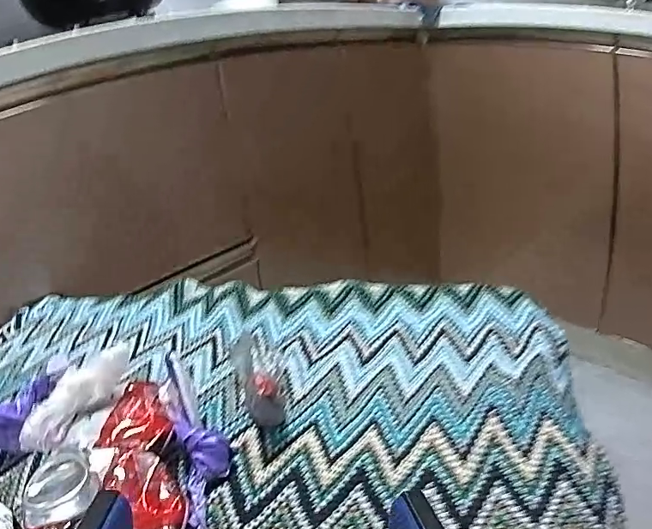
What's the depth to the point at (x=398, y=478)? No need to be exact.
30 cm.
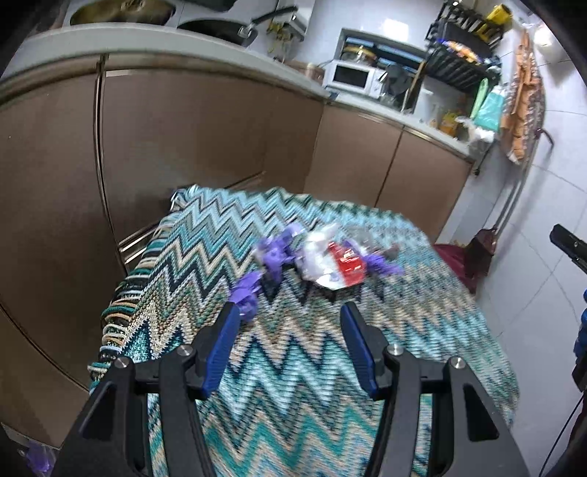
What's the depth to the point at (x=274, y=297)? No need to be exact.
28 cm.
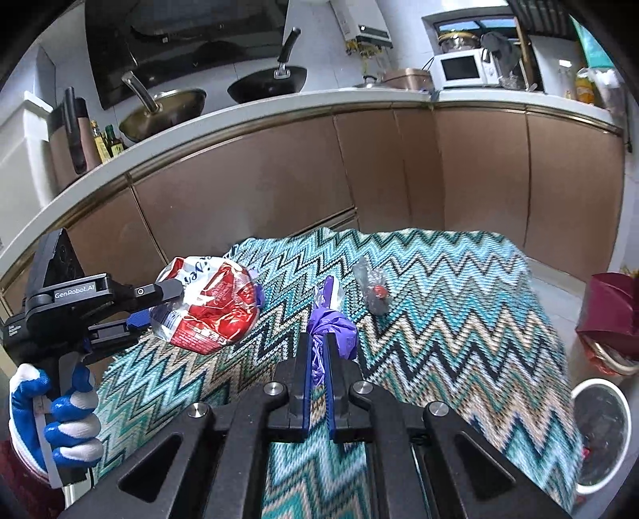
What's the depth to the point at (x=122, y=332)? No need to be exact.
18 cm.
